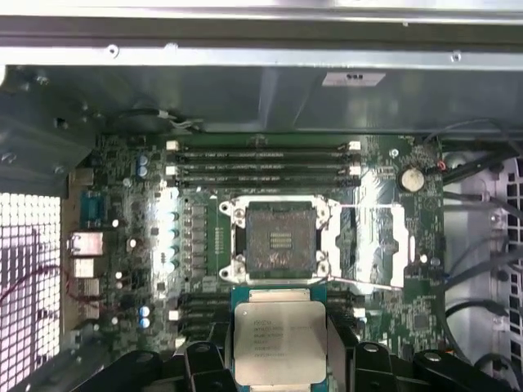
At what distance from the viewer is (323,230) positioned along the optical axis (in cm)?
27.2

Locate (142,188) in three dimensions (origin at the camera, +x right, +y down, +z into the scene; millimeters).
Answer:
(-102, -9, 274)

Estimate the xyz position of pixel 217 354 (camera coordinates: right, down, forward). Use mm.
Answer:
(-14, 49, 103)

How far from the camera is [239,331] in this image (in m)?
0.14

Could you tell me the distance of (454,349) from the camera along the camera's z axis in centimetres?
26.9

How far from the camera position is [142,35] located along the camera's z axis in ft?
0.41

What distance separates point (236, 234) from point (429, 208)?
0.17 meters

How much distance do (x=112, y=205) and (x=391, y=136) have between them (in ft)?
0.81

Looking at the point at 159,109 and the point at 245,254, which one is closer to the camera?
the point at 159,109

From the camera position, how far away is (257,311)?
5.69 inches

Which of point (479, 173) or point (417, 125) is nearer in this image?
point (417, 125)

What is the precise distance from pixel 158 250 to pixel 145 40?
18.5 centimetres

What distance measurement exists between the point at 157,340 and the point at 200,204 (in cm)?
12.1

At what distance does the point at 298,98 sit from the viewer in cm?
19.3

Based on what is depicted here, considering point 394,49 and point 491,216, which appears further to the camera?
point 491,216

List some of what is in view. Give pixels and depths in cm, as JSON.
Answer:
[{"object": "bare socket", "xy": [279, 240], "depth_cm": 27.3}, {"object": "cpu", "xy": [279, 344], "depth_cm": 14.4}]

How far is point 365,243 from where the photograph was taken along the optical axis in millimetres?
279

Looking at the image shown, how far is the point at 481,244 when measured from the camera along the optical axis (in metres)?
0.29
